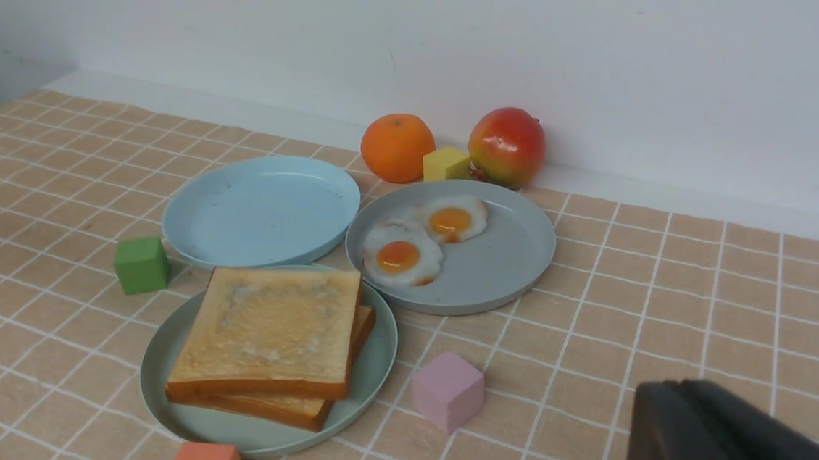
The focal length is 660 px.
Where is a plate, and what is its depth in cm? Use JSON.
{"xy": [493, 266], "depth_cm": 57.0}
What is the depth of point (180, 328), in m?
0.519
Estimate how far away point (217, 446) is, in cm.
40.0
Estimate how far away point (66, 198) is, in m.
0.692
